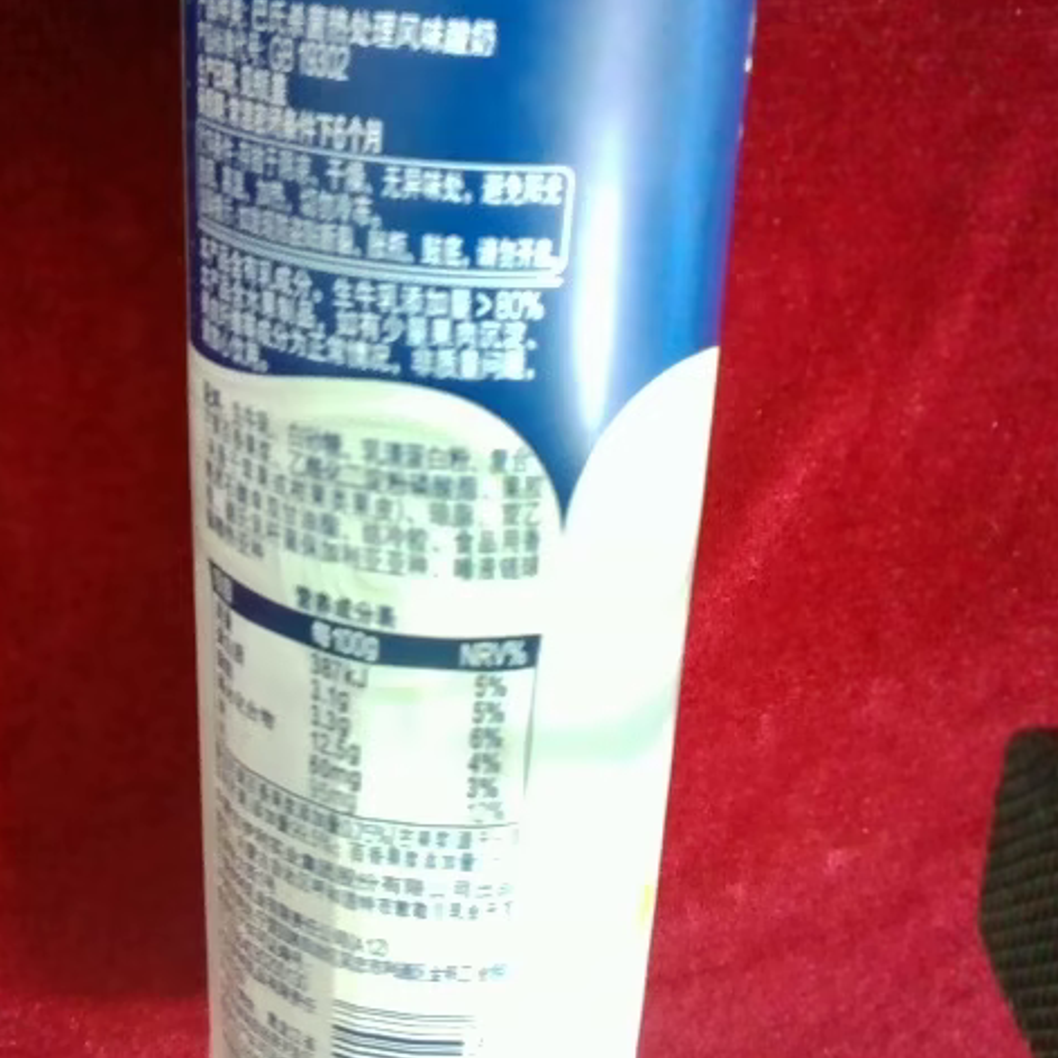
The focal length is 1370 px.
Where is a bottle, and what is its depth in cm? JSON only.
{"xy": [461, 189], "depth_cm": 10.1}
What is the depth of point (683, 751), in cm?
20.1
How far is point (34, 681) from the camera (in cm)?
15.4
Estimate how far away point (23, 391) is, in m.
0.14
